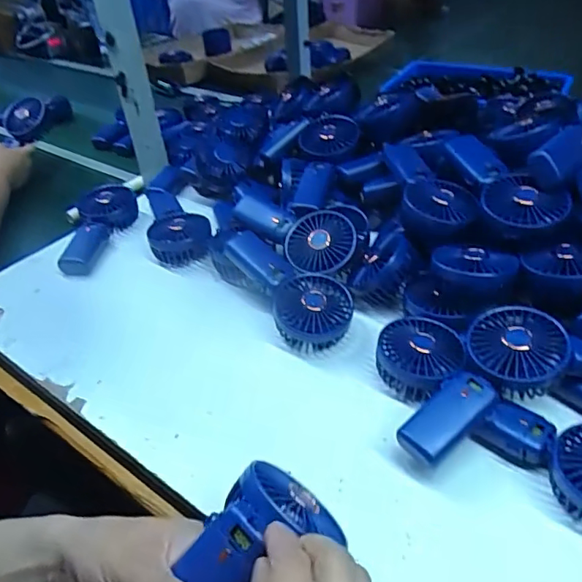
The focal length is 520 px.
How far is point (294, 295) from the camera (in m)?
0.578
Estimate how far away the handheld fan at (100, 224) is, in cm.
76.8
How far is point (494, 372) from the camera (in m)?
0.448
